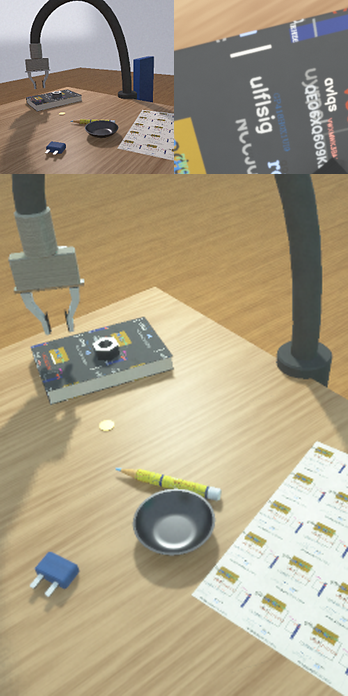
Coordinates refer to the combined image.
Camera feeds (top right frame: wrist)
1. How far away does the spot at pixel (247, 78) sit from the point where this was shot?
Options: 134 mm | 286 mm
134 mm
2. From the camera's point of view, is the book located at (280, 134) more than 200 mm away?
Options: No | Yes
No
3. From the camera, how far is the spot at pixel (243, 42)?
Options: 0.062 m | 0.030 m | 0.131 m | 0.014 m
0.131 m
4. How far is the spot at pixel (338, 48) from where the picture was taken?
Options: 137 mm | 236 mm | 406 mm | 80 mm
137 mm
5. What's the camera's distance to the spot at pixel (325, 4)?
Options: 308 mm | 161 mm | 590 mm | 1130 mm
161 mm
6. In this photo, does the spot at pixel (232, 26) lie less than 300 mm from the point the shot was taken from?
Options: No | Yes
Yes
